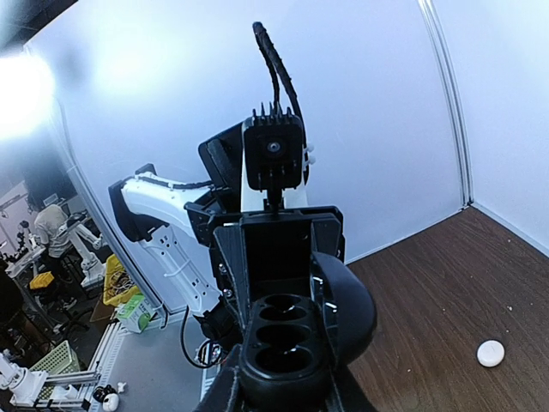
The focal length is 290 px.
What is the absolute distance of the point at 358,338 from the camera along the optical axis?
69 millimetres

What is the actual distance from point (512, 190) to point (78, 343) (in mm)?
3220

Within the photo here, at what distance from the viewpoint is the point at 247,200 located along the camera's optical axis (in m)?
0.22

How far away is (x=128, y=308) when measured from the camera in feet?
2.63

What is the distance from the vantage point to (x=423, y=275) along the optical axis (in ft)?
1.98

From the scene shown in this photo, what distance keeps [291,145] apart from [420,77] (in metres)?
0.67

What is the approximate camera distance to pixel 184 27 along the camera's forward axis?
55.6 centimetres

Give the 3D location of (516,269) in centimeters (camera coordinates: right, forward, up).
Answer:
(52.1, 47.8, -14.4)

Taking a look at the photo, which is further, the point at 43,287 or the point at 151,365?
the point at 43,287

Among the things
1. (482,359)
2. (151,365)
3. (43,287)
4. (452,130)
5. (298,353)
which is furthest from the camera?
(43,287)

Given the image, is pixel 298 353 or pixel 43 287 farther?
pixel 43 287

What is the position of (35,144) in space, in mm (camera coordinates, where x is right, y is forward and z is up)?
(-678, 602, 166)

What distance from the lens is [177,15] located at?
543 mm

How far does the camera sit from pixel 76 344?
6.822 feet

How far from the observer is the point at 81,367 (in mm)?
836

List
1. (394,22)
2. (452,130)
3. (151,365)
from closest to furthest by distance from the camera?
(394,22) < (151,365) < (452,130)

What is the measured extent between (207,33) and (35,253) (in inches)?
135.40

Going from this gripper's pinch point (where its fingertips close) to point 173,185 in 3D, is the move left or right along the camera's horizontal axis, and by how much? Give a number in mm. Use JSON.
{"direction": "left", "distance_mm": 149}

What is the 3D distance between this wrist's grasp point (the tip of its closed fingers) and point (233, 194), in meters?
0.22

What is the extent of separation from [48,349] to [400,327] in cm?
318.7

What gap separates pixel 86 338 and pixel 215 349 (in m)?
2.42

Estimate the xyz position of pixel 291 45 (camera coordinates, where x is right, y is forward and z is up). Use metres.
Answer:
(0.028, 0.598, 0.361)

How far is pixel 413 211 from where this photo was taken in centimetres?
78.1

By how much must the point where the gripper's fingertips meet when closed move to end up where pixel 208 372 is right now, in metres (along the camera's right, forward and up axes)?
(-0.163, 0.483, -0.330)

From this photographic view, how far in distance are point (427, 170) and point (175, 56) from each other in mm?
717

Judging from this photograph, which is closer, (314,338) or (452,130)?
(314,338)

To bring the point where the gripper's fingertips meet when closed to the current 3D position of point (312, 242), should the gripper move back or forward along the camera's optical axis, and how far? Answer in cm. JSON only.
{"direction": "forward", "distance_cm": 9.4}
